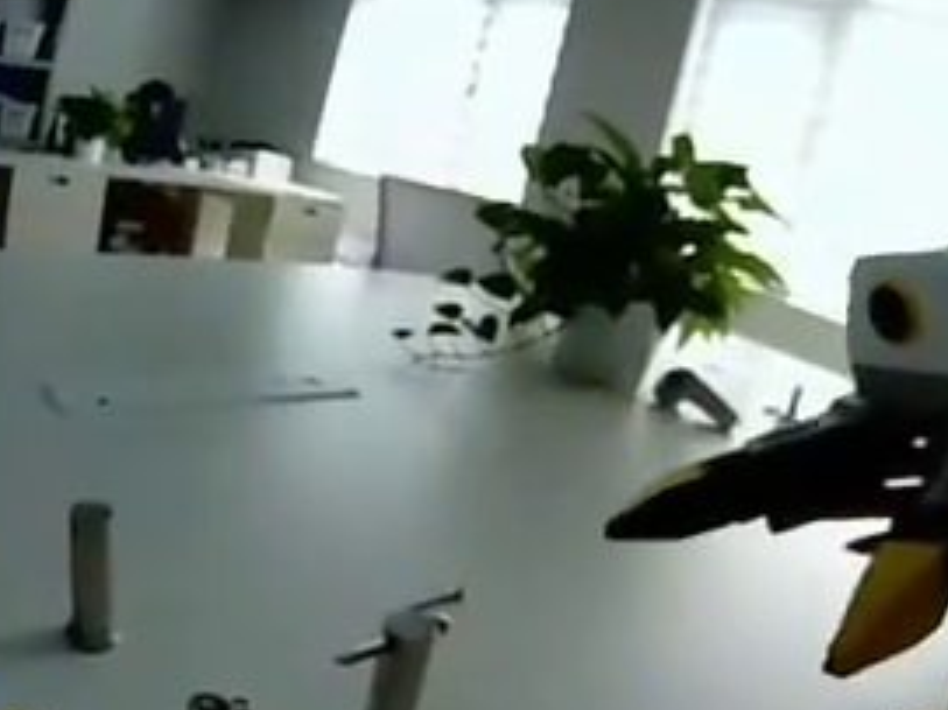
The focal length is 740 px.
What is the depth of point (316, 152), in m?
4.307
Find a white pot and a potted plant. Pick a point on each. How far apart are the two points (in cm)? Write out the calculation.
White pot: at (603, 348), depth ≈ 96.9 cm
Potted plant: at (627, 250), depth ≈ 92.3 cm
Gap in the image plane ≈ 12.7 cm
Depth gap = 96.9 - 92.3 = 4.6 cm
Distance = √(gap in the image plane² + depth gap²) = √(12.7² + 4.6²) = 13.5 cm
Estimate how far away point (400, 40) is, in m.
3.810
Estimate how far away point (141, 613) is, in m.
0.318
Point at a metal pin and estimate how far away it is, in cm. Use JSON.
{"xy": [92, 634], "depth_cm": 28.0}
